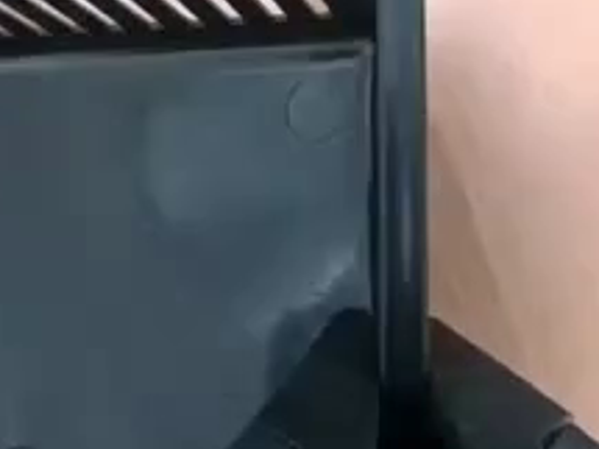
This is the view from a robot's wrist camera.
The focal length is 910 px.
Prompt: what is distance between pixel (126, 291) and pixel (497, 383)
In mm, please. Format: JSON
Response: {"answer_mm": 93}

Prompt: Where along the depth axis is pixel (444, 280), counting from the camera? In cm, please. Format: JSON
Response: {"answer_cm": 14.6}

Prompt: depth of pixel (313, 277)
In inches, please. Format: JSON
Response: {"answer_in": 6.0}

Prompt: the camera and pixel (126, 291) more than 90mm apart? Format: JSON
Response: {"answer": true}

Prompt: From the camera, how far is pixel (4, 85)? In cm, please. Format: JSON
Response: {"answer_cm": 16.9}

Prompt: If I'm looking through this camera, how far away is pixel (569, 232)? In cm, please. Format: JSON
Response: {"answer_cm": 14.0}

